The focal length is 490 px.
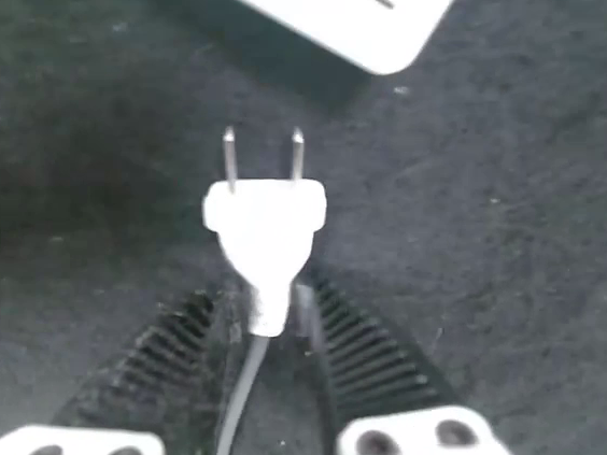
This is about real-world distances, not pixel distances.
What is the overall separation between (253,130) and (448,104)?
1.54 inches

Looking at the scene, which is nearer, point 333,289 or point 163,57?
point 163,57

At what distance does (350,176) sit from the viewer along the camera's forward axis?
10.4 cm

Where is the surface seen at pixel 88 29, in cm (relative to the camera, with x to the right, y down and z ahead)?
(-4.0, -3.7, 9.0)

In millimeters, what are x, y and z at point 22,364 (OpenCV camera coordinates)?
(-75, 36, 129)

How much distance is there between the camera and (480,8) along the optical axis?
8.8cm

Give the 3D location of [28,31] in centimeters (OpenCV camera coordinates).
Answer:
(-5.2, -3.7, 9.0)

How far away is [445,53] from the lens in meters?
0.09

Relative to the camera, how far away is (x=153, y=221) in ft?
0.36

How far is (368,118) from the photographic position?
0.10 metres

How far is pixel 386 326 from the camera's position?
0.338 feet

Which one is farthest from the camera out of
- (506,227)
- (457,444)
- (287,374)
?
(287,374)

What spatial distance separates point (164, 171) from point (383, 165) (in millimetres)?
47

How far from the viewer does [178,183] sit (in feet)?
0.34

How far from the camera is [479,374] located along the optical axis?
0.13m

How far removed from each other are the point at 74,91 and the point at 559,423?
0.15 m

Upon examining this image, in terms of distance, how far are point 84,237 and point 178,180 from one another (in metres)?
0.03

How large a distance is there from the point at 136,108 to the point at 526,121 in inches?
3.07

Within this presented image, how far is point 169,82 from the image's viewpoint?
0.09 meters

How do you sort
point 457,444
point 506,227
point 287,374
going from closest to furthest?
point 457,444
point 506,227
point 287,374

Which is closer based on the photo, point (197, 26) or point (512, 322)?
point (197, 26)

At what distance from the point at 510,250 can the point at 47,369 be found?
4.76 inches

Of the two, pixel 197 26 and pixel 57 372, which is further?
pixel 57 372
